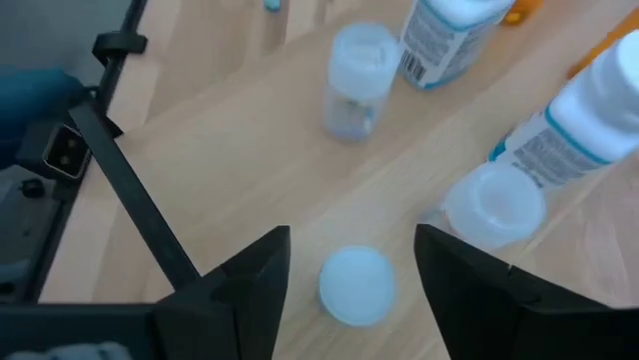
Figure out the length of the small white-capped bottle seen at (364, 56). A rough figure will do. about 6 cm
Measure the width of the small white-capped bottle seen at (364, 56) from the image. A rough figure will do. about 3 cm
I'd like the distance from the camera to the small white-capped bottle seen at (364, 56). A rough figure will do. about 14 cm
